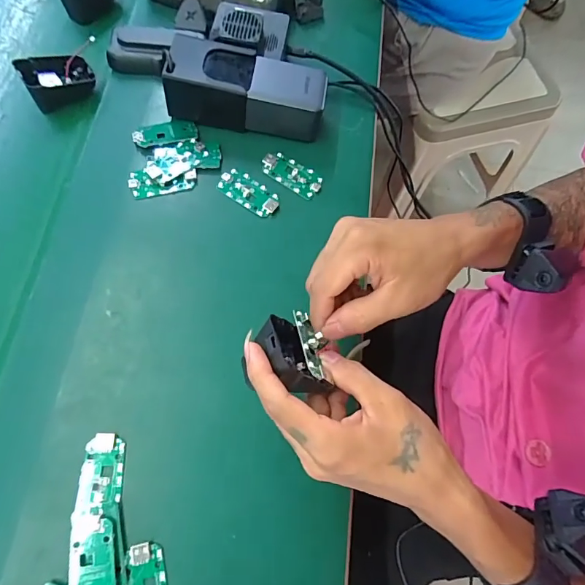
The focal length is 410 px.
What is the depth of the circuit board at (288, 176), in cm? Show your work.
Endpoints: (264, 156), (320, 191)
Physical size ≈ 6.8 cm
Size in the image = √((320 − 264)² + (191 − 156)²) = 66 px
Depth = focal length × physical size ÷ size in the image = 410 × 6.8 ÷ 66 = 42.2 cm
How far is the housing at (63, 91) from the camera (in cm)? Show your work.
Endpoints: (21, 78), (95, 78)
Physical size ≈ 7.7 cm
Size in the image = 95 − 21 = 74 px
Depth = focal length × physical size ÷ size in the image = 410 × 7.7 ÷ 74 = 42.7 cm
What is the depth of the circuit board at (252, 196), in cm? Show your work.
Endpoints: (221, 174), (277, 210)
Physical size ≈ 6.6 cm
Size in the image = √((277 − 221)² + (210 − 174)²) = 67 px
Depth = focal length × physical size ÷ size in the image = 410 × 6.6 ÷ 67 = 40.4 cm
